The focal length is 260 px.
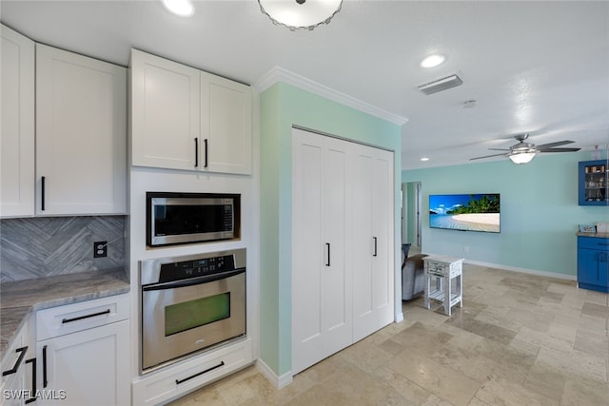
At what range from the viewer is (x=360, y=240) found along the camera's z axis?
2.67 metres

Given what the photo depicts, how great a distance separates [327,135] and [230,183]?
98 cm

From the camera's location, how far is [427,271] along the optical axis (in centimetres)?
365

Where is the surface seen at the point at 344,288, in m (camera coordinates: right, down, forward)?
(0.40, 0.85, 2.52)

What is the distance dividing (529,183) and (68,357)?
23.8 ft

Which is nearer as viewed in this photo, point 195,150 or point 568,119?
point 195,150

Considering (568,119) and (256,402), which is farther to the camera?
(568,119)

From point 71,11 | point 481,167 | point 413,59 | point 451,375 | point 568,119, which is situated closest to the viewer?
point 71,11

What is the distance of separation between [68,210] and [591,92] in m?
4.36

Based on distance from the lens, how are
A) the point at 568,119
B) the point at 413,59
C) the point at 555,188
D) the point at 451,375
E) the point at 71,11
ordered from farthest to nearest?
the point at 555,188 > the point at 568,119 > the point at 451,375 > the point at 413,59 > the point at 71,11

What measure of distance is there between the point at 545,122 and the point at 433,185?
368 centimetres

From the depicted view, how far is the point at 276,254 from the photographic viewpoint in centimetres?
204

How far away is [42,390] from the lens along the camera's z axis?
4.69 ft

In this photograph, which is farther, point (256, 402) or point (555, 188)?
point (555, 188)

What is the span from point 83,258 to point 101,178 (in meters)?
0.68

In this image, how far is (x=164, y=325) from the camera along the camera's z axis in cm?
180

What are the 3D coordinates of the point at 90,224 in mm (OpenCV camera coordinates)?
(-1698, 174, 2027)

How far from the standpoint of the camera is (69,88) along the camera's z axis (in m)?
1.71

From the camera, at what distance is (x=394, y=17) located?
4.61ft

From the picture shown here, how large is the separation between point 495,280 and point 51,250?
629 cm

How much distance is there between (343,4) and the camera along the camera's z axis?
4.27 ft

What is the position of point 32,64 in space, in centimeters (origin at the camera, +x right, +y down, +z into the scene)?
(-169, -87, 159)

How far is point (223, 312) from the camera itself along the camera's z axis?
2082 millimetres
